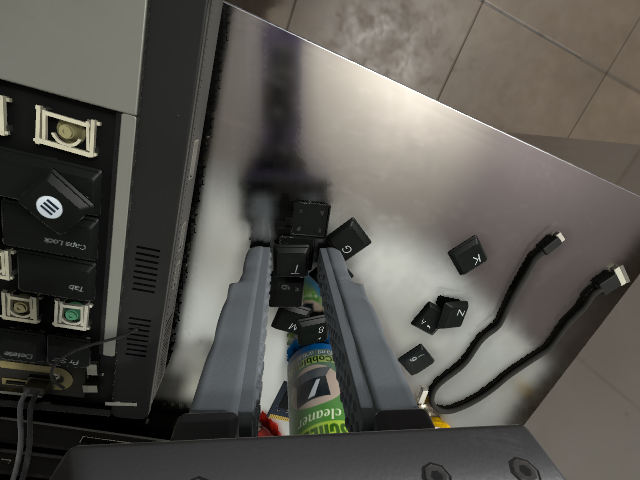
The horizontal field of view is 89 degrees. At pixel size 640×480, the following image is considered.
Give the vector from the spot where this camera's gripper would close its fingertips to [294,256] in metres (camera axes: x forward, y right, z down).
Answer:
(-0.002, 0.000, -0.003)

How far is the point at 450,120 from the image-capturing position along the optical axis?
0.510ft

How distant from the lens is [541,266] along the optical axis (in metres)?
0.193

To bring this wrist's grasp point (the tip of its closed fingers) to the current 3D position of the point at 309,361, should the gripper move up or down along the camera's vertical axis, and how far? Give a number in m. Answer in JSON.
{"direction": "down", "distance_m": 0.054}

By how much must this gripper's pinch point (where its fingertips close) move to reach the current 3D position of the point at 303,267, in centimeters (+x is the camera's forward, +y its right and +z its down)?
(0.0, 0.5, 0.3)

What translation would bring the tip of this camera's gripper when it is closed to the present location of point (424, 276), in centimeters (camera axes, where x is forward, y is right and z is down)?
(1.8, 7.2, 0.9)

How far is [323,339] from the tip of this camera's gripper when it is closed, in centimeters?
5.3

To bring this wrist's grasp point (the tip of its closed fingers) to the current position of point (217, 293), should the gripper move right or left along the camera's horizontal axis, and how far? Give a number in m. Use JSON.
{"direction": "left", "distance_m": 0.041}

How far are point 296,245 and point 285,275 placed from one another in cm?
1.7

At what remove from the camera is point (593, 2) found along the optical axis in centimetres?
78.9

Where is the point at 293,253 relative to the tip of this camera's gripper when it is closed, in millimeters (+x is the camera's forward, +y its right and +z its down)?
(-3, 0, -5)

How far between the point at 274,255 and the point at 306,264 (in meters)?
0.017

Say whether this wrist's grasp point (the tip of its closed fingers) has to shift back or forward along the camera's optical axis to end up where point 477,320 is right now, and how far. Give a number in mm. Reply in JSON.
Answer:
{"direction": "forward", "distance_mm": 35}

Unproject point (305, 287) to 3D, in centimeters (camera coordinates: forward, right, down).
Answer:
(17.9, -0.8, 2.6)

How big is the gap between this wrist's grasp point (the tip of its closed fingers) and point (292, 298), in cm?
2.1

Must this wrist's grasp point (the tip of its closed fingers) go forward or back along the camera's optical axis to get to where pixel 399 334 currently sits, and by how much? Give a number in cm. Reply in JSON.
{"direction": "forward", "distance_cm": 3.1}

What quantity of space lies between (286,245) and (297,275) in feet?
0.056

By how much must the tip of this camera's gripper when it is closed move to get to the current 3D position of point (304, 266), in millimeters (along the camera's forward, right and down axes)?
(0, 5, 2)

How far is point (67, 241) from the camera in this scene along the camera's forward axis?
0.124 meters

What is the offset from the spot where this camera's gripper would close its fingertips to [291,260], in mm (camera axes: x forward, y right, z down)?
(-2, -1, -1)
